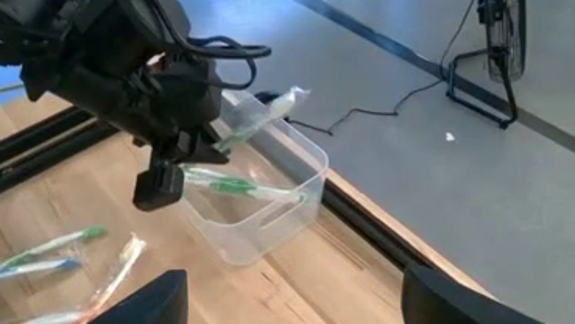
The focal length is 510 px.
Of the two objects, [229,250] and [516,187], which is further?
[516,187]

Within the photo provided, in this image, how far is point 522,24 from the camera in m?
1.80

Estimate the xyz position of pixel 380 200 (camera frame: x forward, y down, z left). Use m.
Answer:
(1.700, 0.129, -0.309)

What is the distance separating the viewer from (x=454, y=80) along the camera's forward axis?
2112 mm

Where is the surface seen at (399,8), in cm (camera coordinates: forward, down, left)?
(257.1, -75.0, -54.7)

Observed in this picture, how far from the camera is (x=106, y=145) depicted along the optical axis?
66.7 cm

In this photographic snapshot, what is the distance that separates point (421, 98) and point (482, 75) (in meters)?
0.28

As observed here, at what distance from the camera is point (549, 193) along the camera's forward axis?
66.75 inches

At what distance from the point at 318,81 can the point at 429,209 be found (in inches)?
31.28

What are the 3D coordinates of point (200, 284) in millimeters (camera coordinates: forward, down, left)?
(508, 126, 90)

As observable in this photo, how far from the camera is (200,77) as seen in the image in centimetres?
44.7

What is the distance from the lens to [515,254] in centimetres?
153.6

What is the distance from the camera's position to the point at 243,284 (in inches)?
19.94

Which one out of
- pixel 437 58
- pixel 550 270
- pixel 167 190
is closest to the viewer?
pixel 167 190

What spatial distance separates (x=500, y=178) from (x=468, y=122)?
292 mm

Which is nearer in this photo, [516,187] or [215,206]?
[215,206]

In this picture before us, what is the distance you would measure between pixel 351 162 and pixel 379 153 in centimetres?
11.4

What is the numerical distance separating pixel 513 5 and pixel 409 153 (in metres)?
0.60

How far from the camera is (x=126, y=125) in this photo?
18.19 inches

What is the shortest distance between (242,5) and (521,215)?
1.75m

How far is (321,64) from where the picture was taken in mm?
2275

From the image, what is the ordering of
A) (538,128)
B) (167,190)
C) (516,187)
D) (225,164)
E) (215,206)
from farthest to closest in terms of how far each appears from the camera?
(538,128)
(516,187)
(225,164)
(215,206)
(167,190)

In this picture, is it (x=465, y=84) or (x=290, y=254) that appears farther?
(x=465, y=84)
